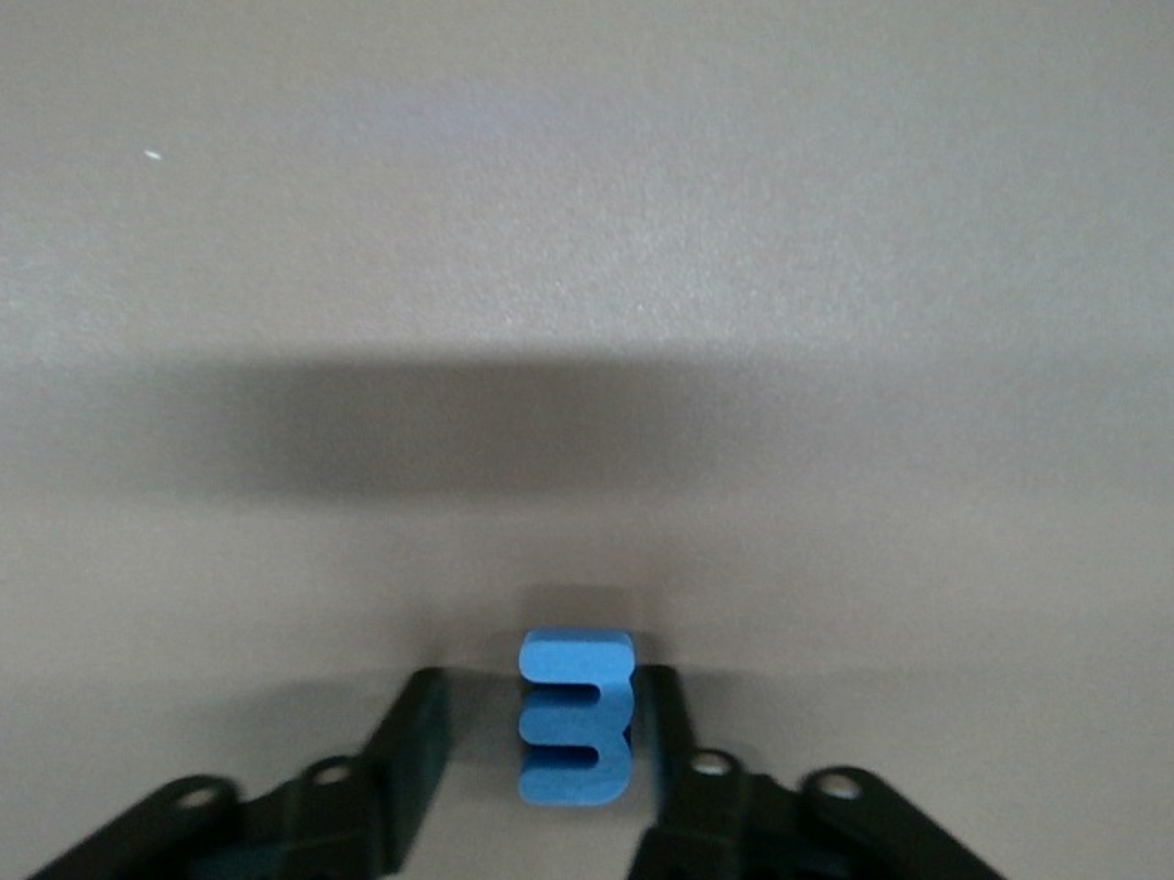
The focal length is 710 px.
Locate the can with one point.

I can't answer that: there isn't a can in the photo.

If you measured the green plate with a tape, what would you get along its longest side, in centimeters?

This photo doesn't show any green plate.

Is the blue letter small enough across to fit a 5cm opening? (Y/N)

Y.

